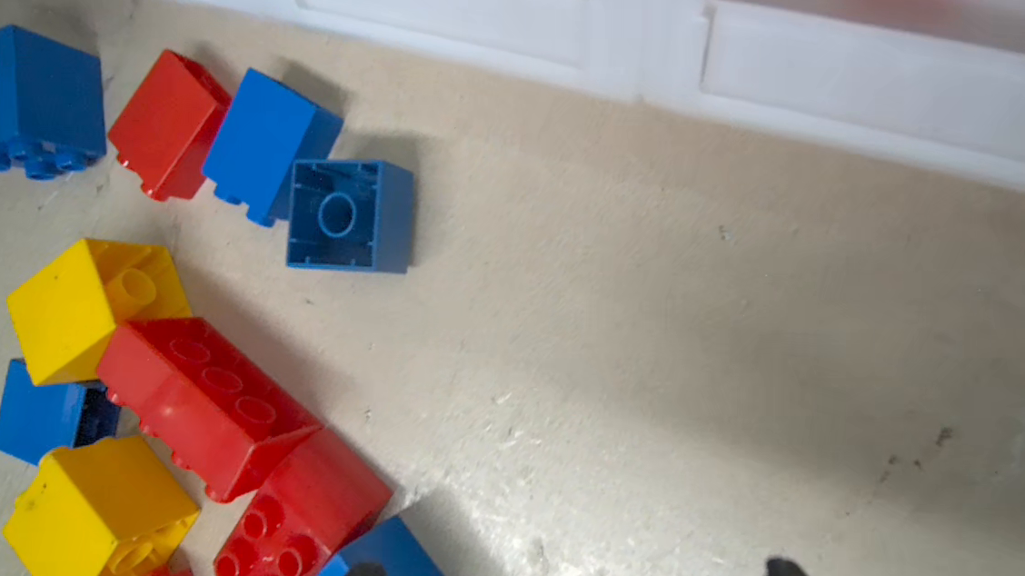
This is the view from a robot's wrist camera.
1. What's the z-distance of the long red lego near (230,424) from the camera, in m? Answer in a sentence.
The estimated depth of the long red lego near (230,424) from the camera is 0.184 m.
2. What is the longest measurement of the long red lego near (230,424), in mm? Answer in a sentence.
From one end to the other, the long red lego near (230,424) is roughly 65 mm.
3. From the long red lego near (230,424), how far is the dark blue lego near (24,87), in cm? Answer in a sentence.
The estimated distance from the dark blue lego near (24,87) to the long red lego near (230,424) is 14.4 cm.
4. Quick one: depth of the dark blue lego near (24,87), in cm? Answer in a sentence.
The depth of the dark blue lego near (24,87) is 21.9 cm.
